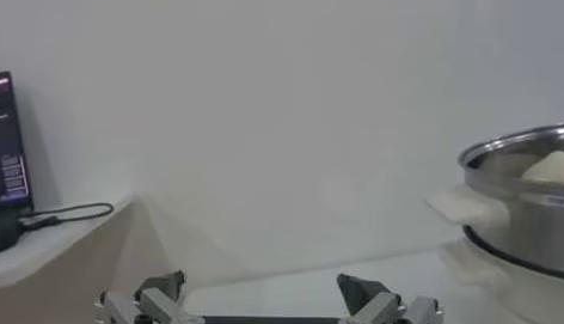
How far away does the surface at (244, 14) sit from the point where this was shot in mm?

657 millimetres

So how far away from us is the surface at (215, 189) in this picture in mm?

681 millimetres

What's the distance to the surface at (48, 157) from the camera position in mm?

678 millimetres

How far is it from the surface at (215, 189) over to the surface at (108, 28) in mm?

330 millimetres

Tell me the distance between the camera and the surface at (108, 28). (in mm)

660 millimetres

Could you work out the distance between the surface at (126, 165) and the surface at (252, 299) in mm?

320 millimetres

